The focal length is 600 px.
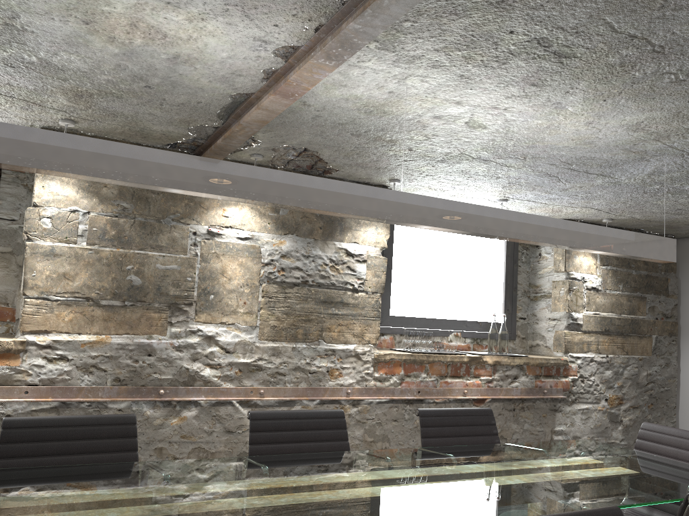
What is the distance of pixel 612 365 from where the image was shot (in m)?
4.76

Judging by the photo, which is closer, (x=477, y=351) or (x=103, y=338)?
(x=103, y=338)

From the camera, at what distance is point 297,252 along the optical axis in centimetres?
360

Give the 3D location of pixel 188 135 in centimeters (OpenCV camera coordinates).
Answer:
(-80, -63, 305)

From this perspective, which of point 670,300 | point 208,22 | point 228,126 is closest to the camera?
point 208,22

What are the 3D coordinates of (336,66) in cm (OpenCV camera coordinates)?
(-3, -61, 189)

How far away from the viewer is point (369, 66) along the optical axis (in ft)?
6.83

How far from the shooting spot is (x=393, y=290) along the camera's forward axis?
14.3 ft

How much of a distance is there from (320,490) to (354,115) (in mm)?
1534

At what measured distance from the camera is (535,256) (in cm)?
491

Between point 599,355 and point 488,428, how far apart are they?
2008 mm

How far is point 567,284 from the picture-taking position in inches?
182

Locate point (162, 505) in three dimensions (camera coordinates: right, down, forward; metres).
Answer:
(-0.52, 0.70, 1.70)

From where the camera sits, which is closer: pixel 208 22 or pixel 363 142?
pixel 208 22

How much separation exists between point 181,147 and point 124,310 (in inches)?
37.8

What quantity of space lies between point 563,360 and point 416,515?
3.12 meters

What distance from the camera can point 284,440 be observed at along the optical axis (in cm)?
265

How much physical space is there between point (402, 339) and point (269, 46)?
2782mm

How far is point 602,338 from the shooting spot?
4736 mm

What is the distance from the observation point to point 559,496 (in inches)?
80.2

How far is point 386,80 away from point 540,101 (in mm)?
618

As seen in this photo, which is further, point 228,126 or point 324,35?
point 228,126

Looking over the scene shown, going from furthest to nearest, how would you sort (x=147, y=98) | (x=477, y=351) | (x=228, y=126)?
(x=477, y=351) → (x=228, y=126) → (x=147, y=98)
